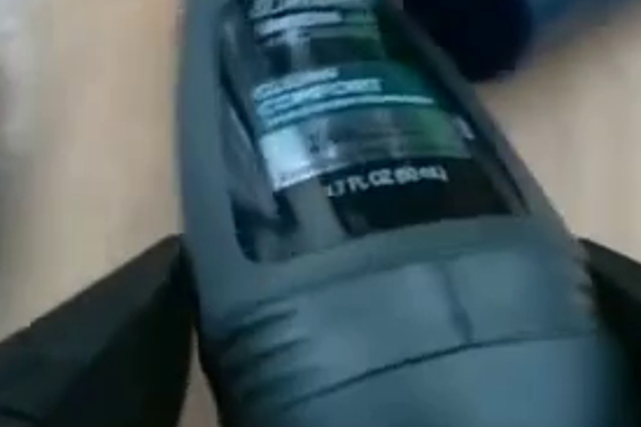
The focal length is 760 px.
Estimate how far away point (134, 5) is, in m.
0.139
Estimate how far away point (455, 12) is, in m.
0.127
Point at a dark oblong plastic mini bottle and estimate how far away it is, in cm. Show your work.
Position in the image: (350, 155)
Edges: (199, 317), (555, 214)
Size in pixels = sqrt((555 - 199)^2 + (317 - 214)^2) = 371 px
Physical size ≈ 4.3 cm
Depth = focal length * physical size / size in pixels = 760 * 4.3 / 371 = 8.8 cm
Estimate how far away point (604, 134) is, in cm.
12.7
